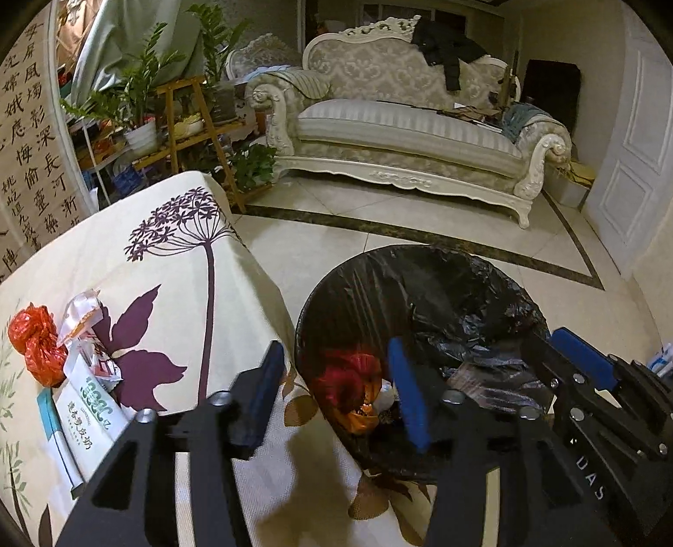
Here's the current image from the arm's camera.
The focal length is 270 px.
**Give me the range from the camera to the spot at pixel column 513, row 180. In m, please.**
~1.195m

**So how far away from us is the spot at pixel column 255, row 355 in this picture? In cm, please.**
~13.7cm

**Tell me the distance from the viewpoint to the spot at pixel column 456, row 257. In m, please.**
~0.319m

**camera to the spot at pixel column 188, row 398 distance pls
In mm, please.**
~116mm

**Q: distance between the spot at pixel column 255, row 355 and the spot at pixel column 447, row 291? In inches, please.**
~10.8in

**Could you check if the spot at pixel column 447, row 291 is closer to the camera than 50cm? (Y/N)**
Y

